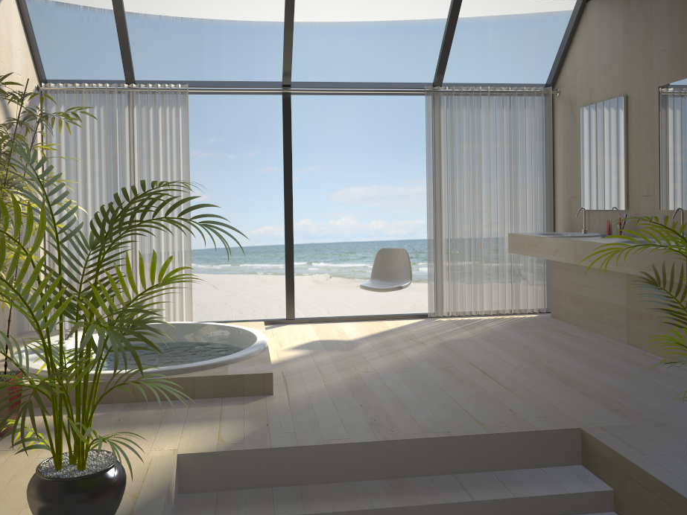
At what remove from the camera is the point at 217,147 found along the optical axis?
51.3ft

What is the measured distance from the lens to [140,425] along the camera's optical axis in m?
3.25

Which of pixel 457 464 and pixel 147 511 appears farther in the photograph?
pixel 457 464

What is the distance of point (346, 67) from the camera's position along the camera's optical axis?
52.2 feet

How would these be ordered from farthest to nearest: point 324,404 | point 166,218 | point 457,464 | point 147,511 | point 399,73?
point 399,73
point 324,404
point 457,464
point 147,511
point 166,218

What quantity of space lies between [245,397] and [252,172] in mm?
12611

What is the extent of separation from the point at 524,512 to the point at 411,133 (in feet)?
45.4

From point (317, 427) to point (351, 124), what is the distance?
530 inches

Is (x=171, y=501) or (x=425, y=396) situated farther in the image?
(x=425, y=396)

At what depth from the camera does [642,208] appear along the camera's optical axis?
4838 mm

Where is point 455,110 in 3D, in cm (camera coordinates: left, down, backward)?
(-102, -133, -592)

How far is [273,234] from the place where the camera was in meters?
16.1

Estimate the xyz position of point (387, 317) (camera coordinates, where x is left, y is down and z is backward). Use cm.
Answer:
(-40, 54, -604)

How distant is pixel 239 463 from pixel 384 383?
1.25 meters

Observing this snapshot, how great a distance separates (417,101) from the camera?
1593cm

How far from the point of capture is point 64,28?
45.6 feet

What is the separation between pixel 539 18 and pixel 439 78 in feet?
36.1

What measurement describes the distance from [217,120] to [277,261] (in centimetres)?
371

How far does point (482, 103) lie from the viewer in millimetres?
5946

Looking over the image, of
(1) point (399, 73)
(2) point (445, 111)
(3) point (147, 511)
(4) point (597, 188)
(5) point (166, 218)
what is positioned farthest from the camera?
(1) point (399, 73)

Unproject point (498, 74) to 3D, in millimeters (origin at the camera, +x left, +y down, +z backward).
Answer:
(-3716, -4394, -15664)

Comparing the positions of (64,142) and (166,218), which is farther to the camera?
(64,142)

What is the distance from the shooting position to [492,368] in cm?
425
